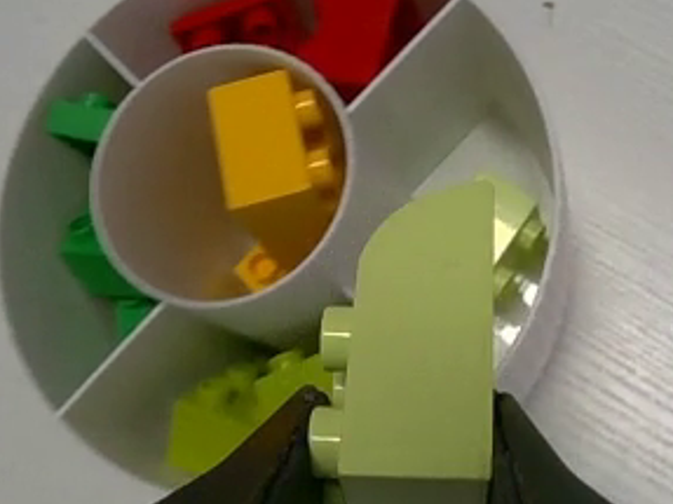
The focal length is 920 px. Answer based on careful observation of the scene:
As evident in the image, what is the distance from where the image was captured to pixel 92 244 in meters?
0.272

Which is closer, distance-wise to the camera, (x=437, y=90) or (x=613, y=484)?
(x=437, y=90)

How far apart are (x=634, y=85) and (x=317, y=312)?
15.6cm

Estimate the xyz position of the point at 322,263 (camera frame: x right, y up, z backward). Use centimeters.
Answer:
(-0.3, -0.3, -20.4)

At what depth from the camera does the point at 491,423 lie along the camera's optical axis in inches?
4.60

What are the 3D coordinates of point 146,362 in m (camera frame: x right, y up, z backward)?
(-0.049, -0.029, -0.245)

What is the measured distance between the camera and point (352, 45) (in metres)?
0.240

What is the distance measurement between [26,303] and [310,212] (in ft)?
0.292

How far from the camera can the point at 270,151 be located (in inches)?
8.39

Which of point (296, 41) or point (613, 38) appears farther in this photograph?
point (613, 38)

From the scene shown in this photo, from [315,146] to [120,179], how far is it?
0.046m

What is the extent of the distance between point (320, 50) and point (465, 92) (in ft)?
0.159

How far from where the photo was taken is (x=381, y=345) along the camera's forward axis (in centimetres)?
12.4

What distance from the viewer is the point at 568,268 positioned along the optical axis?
285mm

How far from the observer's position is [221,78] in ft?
0.739

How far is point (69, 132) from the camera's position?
0.259 meters

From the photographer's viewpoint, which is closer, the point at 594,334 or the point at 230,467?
the point at 230,467
